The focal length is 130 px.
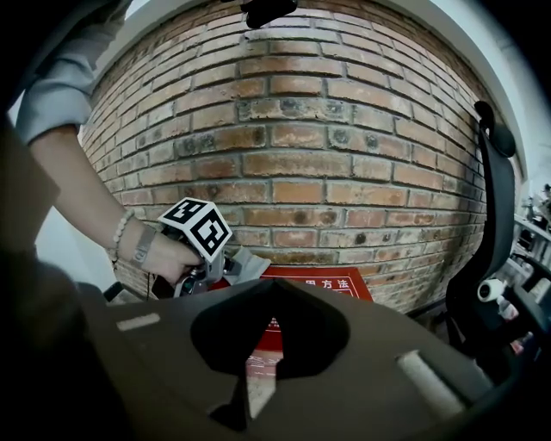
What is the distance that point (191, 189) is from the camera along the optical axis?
0.981 feet

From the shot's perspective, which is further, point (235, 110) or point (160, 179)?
point (160, 179)

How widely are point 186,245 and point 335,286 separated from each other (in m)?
0.304

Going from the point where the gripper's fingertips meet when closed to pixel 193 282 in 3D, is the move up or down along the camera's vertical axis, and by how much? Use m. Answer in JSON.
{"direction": "down", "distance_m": 0.046}

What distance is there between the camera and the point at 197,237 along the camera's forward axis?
0.153 meters

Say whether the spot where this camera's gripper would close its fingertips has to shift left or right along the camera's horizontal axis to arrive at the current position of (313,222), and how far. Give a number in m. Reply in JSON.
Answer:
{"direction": "right", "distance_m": 0.097}

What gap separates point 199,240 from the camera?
0.155m

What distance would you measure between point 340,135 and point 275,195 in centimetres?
19.5

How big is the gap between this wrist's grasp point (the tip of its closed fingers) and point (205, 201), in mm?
147

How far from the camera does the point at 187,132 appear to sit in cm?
25.0

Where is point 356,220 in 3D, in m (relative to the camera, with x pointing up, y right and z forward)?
(-0.009, 0.201, 0.294)

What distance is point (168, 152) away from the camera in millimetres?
269

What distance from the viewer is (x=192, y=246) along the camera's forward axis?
0.564 feet

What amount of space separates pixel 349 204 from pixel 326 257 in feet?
0.512

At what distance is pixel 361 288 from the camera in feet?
0.798

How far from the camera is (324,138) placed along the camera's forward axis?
0.241 m

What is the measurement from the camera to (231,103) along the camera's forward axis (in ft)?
0.742

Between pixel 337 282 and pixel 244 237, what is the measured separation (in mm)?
258

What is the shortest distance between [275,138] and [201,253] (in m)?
0.253

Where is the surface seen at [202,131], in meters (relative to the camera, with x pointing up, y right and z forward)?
(0.201, -0.173, 0.249)

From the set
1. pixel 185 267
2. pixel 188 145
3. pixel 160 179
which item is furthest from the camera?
pixel 160 179

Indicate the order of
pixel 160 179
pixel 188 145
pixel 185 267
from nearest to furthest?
pixel 185 267
pixel 188 145
pixel 160 179

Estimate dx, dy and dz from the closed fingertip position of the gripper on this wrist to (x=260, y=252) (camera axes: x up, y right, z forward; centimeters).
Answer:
(-4.6, -3.6, 23.8)

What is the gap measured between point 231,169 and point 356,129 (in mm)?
295

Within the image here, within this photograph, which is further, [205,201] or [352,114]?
[352,114]

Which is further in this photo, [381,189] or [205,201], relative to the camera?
[381,189]

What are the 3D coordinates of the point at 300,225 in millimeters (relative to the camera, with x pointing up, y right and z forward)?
(-21, 57, 310)
